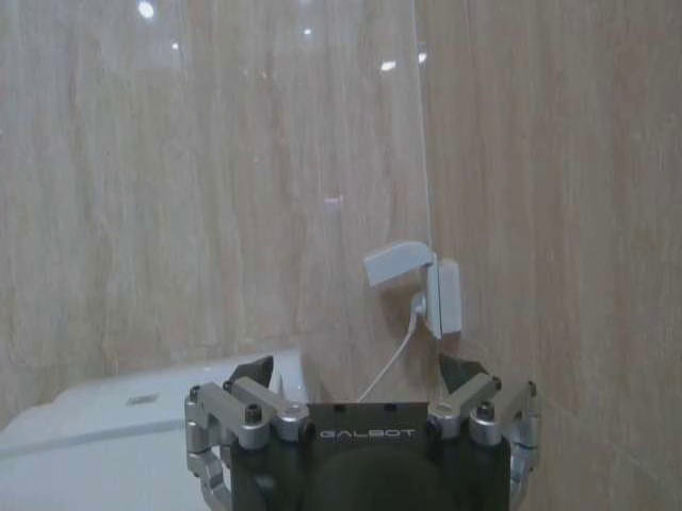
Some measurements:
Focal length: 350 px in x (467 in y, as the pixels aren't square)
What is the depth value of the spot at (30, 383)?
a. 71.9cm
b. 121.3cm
a.
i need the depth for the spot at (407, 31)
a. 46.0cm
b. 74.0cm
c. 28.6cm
b.
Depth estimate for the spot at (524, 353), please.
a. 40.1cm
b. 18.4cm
a.
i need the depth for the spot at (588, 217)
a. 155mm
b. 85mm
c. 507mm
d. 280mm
d.
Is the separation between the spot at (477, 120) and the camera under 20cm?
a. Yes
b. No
b.
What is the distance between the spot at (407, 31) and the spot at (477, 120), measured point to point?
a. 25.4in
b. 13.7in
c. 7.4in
b.
